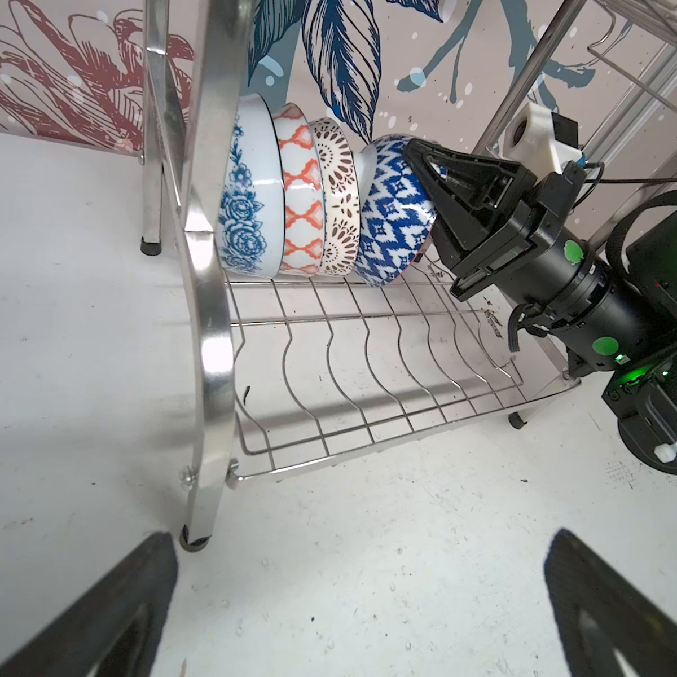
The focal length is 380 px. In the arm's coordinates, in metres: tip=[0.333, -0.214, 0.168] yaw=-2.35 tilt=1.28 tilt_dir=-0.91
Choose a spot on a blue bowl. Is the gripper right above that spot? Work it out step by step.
Blue bowl: pixel (396, 210)
Going straight down, the gripper lands at: (233, 649)
Offset right in the image: about 0.037 m
Offset up in the image: about 0.207 m
Image right, in the arm's axes = (cos(yaw), sin(yaw)) = (cos(-2.35), sin(-2.35)) = (-0.703, -0.711)
Image up, in the arm's axes = (-sin(yaw), cos(yaw)) = (0.711, -0.703)
Move = offset right * image right + offset up * image up = 0.037 * (-0.703, -0.711) + 0.207 * (0.711, -0.703) = (0.121, -0.172) m
Goal = tip + move = (0.333, -0.214) + (0.121, -0.172) = (0.454, -0.386) m
Distance to move = sqrt(0.121^2 + (-0.172)^2) = 0.210 m
Lined up (within 0.02 m)? 0.210 >= 0.02, so no
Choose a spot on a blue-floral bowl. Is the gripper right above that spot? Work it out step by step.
Blue-floral bowl: pixel (249, 236)
Going straight down, the gripper lands at: (233, 649)
Offset right in the image: about -0.049 m (measured parallel to the ground, though from here the point appears right of the landing spot)
Offset up in the image: about 0.174 m
Image right, in the arm's axes = (cos(yaw), sin(yaw)) = (cos(-2.35), sin(-2.35)) = (-0.703, -0.711)
Image up, in the arm's axes = (-sin(yaw), cos(yaw)) = (0.711, -0.703)
Move = offset right * image right + offset up * image up = -0.049 * (-0.703, -0.711) + 0.174 * (0.711, -0.703) = (0.158, -0.087) m
Goal = tip + move = (0.333, -0.214) + (0.158, -0.087) = (0.491, -0.301) m
Distance to move = sqrt(0.158^2 + (-0.087)^2) = 0.180 m
Lined up (within 0.02 m)? 0.180 >= 0.02, so no
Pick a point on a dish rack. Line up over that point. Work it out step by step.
Dish rack: pixel (298, 407)
Going straight down, the gripper lands at: (233, 649)
Offset right in the image: about 0.019 m
Offset up in the image: about 0.141 m
Image right, in the arm's axes = (cos(yaw), sin(yaw)) = (cos(-2.35), sin(-2.35)) = (-0.703, -0.711)
Image up, in the arm's axes = (-sin(yaw), cos(yaw)) = (0.711, -0.703)
Move = offset right * image right + offset up * image up = 0.019 * (-0.703, -0.711) + 0.141 * (0.711, -0.703) = (0.087, -0.113) m
Goal = tip + move = (0.333, -0.214) + (0.087, -0.113) = (0.420, -0.327) m
Distance to move = sqrt(0.087^2 + (-0.113)^2) = 0.143 m
Already lined up (within 0.02 m)? 0.143 >= 0.02, so no
